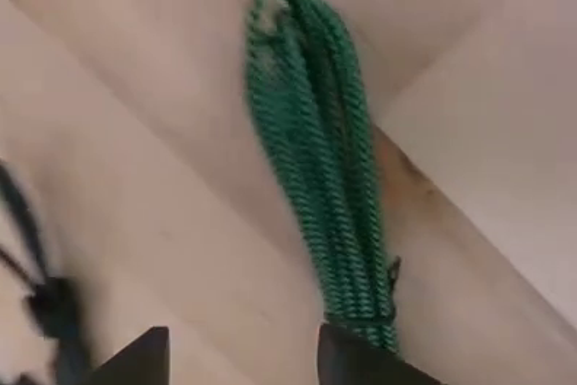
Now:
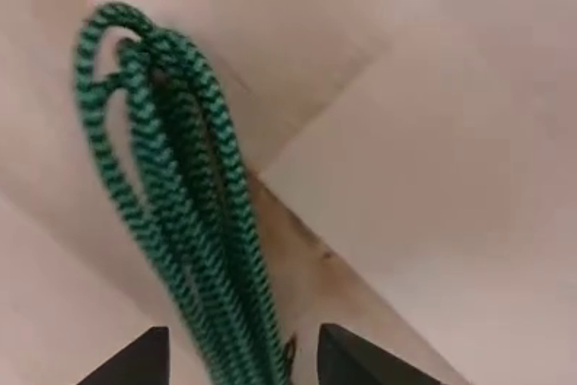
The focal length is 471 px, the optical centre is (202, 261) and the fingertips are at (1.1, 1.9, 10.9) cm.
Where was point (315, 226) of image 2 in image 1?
[422, 165]
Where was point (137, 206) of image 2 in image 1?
[285, 149]
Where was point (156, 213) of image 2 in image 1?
[298, 153]
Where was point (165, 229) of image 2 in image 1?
[304, 169]
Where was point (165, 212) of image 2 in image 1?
[305, 152]
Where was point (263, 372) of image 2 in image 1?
[369, 290]
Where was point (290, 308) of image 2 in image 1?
[396, 235]
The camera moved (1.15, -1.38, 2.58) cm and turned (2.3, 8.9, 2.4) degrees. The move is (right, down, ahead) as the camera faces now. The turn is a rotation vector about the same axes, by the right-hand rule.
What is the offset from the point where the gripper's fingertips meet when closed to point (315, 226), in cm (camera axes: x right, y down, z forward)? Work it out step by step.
Same point in image 1: (422, 165)
Lens distortion: small
Without the rotation = (422, 165) rotated by (-2.3, -8.9, -2.4) degrees = (334, 182)
Disparity in y = 182 − 226 = -44 px
Pixels from centre = 182 − 261 = -79 px
Depth = (focal length × move down − pixels from centre × move ahead) ÷ disparity = (471 × (-1.38) − (-79) × 2.58) ÷ (-44) = (-649.98 − (-203.82)) ÷ (-44) = -446.16 ÷ (-44) = 10.1 cm
Right of the camera = (x − centre x) × depth ÷ focal length = (315 − 202) × 10.1 ÷ 471 = 2.4 cm
Down from the camera = (y − centre y) × depth ÷ focal length = (226 − 261) × 10.1 ÷ 471 = -0.8 cm
From the fingertips = (right, down, depth) − fingertips = (2.4, -0.8, 10.1) − (1.1, 1.9, 10.9) = (1.3, -2.7, -0.8) cm
Between the fingers? no
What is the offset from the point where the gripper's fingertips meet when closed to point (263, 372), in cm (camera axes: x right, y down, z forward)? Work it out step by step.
Same point in image 1: (369, 290)
Lens distortion: small
Without the rotation = (369, 290) rotated by (-2.3, -8.9, -2.4) degrees = (292, 302)
Disparity in y = 302 − 372 = -70 px
Pixels from centre = 302 − 261 = 41 px
Depth = (focal length × move down − pixels from centre × move ahead) ÷ disparity = (471 × (-1.38) − 41 × 2.58) ÷ (-70) = (-649.98 − 105.78) ÷ (-70) = -755.76 ÷ (-70) = 10.8 cm
Right of the camera = (x − centre x) × depth ÷ focal length = (263 − 202) × 10.8 ÷ 471 = 1.4 cm
Down from the camera = (y − centre y) × depth ÷ focal length = (372 − 261) × 10.8 ÷ 471 = 2.5 cm
From the fingertips = (right, down, depth) − fingertips = (1.4, 2.5, 10.8) − (1.1, 1.9, 10.9) = (0.3, 0.6, -0.1) cm
Between the fingers? yes
